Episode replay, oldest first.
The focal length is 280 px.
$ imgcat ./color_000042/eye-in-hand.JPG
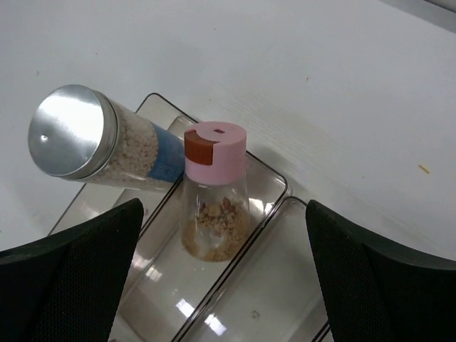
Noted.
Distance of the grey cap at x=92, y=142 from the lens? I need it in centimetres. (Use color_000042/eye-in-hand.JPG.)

Around 15.9 cm

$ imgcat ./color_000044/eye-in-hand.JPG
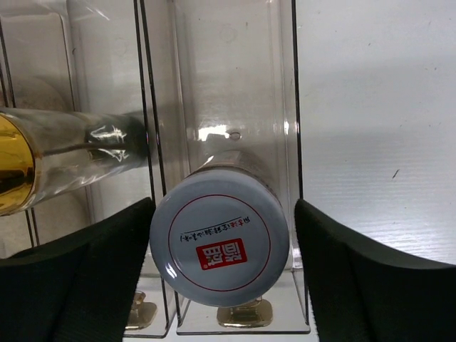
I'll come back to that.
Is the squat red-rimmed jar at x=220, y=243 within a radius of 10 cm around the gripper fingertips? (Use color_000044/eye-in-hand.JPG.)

Yes

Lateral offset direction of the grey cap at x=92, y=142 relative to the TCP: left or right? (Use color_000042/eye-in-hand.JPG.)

Left

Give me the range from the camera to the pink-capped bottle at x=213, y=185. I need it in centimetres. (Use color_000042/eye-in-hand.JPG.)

Around 20.4 cm

